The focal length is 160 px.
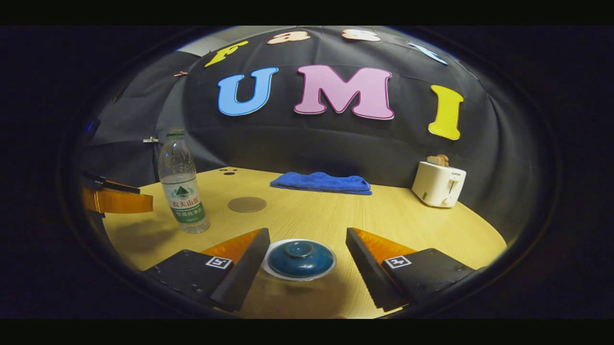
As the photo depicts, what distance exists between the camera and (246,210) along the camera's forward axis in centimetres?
35.9

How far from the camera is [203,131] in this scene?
0.725 m

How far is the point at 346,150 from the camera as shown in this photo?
23.60 inches

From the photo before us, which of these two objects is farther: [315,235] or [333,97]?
[333,97]

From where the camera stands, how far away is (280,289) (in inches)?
5.54

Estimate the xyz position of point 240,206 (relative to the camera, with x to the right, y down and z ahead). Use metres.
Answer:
(-0.181, 0.091, 0.377)

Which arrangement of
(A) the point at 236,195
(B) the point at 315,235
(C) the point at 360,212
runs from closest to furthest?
(B) the point at 315,235 < (C) the point at 360,212 < (A) the point at 236,195

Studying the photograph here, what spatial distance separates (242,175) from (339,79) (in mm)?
634

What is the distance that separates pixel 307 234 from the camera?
0.927 ft

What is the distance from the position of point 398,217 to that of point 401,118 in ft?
1.388

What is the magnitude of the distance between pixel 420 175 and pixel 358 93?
0.452 meters

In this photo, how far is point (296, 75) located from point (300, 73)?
0.067 feet

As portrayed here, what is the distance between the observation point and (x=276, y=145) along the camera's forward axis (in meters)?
0.665

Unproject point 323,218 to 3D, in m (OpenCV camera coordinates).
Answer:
(0.036, 0.113, 0.347)

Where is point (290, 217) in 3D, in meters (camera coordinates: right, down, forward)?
(-0.041, 0.109, 0.347)

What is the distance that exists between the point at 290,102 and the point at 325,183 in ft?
1.318

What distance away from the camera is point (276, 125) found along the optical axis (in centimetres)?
62.3

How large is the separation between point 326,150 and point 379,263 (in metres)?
0.577

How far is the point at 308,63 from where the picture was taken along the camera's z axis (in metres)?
0.481

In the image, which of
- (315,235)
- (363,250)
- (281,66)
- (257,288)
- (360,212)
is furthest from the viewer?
(281,66)

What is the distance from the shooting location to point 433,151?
1.562 ft

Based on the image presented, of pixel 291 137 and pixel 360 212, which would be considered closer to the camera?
pixel 360 212

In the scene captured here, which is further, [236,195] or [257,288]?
[236,195]
